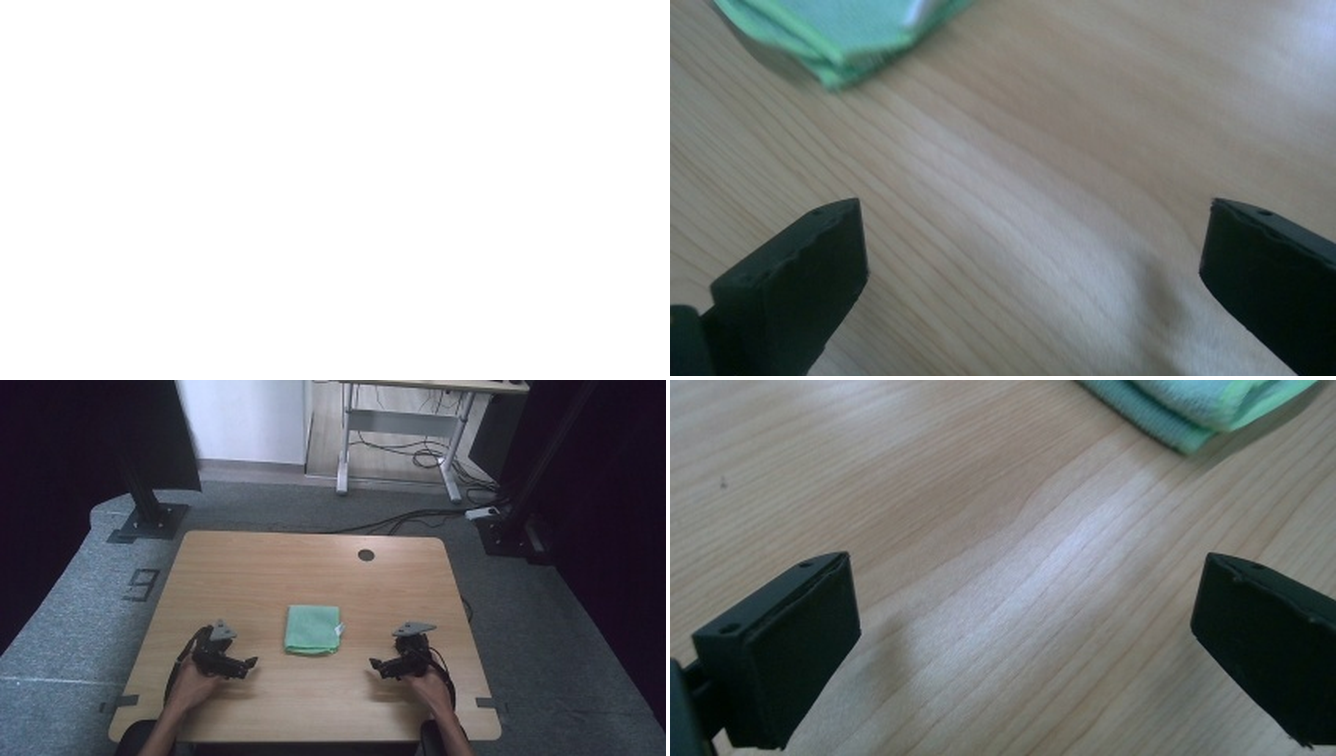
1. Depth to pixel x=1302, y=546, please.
Roughly 5.0 inches.
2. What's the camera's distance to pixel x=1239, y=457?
I'd estimate 5.6 inches.
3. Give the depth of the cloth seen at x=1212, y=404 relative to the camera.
The depth is 4.9 inches.
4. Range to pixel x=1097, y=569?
4.8 inches, roughly.
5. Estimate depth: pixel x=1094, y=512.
I'd estimate 5.2 inches.
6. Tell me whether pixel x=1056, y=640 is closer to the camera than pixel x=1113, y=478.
yes
